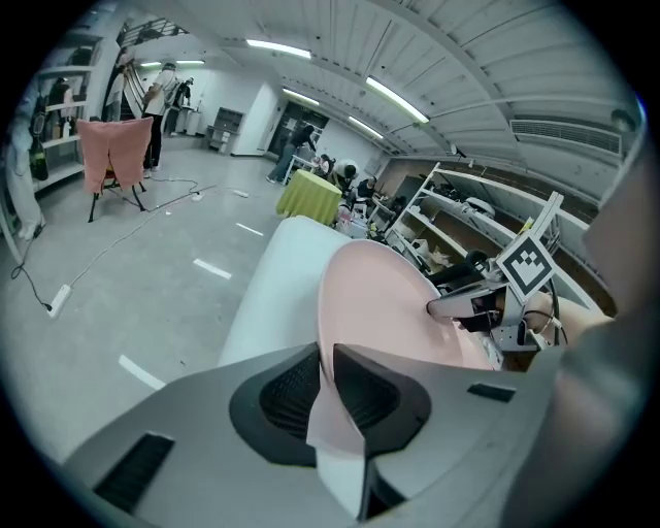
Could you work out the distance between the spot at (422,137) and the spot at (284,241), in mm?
I get 5130 mm.

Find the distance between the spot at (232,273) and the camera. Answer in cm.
Looks like 110.7 cm.

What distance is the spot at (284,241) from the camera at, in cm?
Somewhere near 30.0 cm.

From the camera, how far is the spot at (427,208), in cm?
Close to 288.3 cm.

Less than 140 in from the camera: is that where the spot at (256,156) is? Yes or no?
No.

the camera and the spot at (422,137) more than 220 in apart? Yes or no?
No.

